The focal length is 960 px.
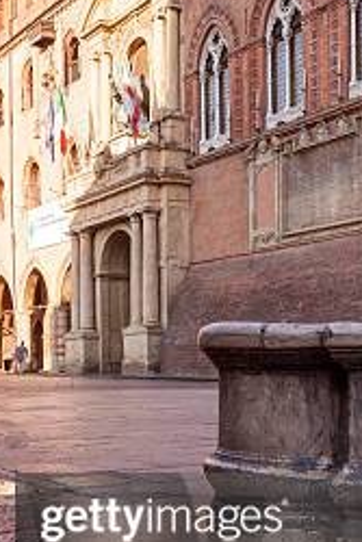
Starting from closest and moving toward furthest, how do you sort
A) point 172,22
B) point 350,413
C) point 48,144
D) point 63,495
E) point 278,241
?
point 350,413
point 63,495
point 278,241
point 172,22
point 48,144

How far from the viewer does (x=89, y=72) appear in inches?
1151

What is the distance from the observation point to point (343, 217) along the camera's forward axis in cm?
1951

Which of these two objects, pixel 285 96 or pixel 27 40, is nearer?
pixel 285 96

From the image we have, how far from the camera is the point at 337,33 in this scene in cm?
2006

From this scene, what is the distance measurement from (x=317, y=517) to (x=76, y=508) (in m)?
1.12

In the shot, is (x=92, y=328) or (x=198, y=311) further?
(x=92, y=328)

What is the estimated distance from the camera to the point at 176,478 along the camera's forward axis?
4646 millimetres

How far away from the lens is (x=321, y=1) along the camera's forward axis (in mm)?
20470

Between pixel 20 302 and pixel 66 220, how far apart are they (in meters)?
4.99

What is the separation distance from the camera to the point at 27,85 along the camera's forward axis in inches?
1343

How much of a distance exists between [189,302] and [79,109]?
9.53 meters

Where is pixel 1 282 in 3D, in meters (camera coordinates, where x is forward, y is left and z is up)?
(36.05, 6.85, -0.46)

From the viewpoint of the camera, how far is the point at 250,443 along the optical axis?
10.7 ft

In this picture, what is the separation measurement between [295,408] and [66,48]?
1162 inches

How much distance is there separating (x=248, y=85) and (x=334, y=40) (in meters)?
3.00

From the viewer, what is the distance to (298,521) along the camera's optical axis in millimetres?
3138

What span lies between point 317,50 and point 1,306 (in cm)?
1990

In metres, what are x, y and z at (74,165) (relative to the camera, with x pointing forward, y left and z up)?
(30.02, 3.34, 3.28)

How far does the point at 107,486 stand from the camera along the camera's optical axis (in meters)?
4.33

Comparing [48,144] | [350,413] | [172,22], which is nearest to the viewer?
[350,413]

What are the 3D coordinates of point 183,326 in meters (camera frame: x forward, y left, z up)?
(23.35, -0.04, -1.35)

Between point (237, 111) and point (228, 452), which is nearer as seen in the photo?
point (228, 452)
